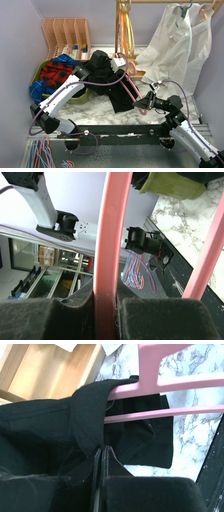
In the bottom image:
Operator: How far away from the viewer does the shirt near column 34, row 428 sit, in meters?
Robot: The shirt near column 34, row 428 sits 0.182 meters from the camera.
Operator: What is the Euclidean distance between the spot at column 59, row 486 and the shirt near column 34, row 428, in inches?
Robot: In the real scene, the spot at column 59, row 486 and the shirt near column 34, row 428 are separated by 6.6 inches, point to point.
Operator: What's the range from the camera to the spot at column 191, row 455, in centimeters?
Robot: The spot at column 191, row 455 has a depth from the camera of 39.0 centimeters.
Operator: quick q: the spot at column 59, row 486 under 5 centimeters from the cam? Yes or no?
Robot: Yes.
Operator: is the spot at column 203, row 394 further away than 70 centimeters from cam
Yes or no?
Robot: No.
